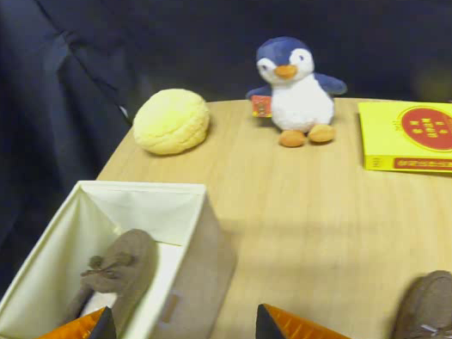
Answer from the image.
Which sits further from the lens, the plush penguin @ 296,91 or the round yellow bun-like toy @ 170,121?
It would be the round yellow bun-like toy.

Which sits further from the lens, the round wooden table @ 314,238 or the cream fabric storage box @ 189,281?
It would be the round wooden table.

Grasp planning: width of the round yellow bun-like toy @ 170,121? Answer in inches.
Around 6.0 inches across.

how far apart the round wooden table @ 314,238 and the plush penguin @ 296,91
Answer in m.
Looks like 0.285 meters.

